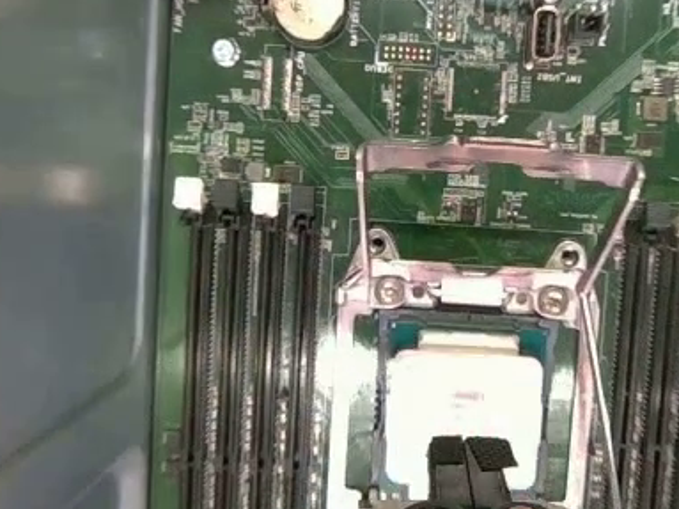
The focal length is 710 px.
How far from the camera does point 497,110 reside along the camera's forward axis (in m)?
0.198

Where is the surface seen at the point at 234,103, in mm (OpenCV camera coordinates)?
(-30, -44, 206)

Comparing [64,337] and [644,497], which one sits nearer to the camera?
[64,337]

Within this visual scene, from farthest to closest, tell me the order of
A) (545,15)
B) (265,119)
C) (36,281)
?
(265,119), (545,15), (36,281)

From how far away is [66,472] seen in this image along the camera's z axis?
0.177m

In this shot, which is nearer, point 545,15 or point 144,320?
point 545,15

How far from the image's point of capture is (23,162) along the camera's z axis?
0.474ft

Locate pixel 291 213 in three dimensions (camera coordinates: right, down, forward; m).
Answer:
(-0.013, -0.011, 0.194)

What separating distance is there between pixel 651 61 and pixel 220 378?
6.16 inches

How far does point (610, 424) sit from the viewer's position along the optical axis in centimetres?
20.5

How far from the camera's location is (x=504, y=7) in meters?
0.194

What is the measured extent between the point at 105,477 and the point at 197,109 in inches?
4.12

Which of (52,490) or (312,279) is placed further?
(312,279)

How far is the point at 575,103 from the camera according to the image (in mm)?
195

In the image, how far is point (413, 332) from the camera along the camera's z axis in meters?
0.203

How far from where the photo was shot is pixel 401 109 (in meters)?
0.201

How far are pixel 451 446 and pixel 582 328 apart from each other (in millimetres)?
70

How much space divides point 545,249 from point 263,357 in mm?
88

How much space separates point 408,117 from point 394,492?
0.108m

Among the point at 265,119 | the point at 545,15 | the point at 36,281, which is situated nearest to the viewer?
the point at 36,281

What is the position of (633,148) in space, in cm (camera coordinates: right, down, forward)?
(8.6, -3.1, 19.5)

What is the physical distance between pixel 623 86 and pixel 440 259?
74mm

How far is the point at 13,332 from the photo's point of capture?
0.485ft
